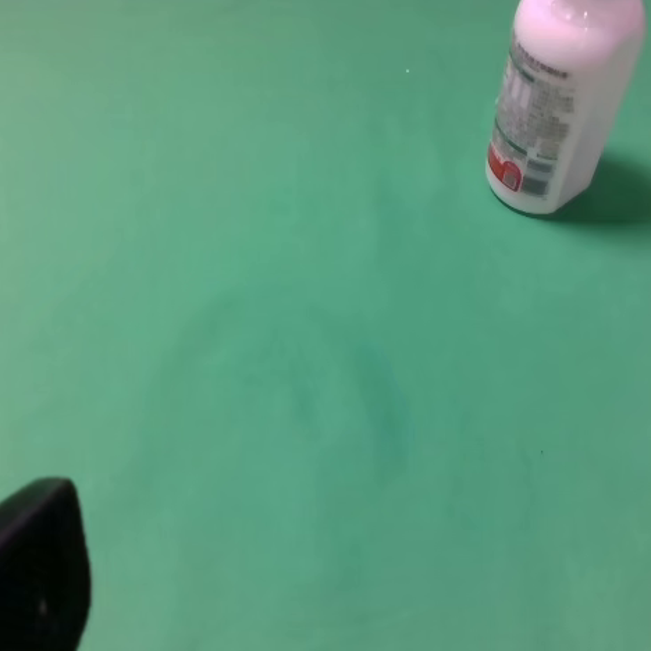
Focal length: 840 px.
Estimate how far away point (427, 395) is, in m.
0.392
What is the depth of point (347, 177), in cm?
46.1
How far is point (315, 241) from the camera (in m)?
0.437
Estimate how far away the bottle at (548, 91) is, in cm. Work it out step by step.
True size ≈ 5.6 cm
Edges: (501, 82), (619, 105)
Apparent size = √((619 − 501)² + (105 − 82)²) = 120 px
Distance = focal length × true size ÷ apparent size = 840 × 5.6 ÷ 120 = 39.2 cm
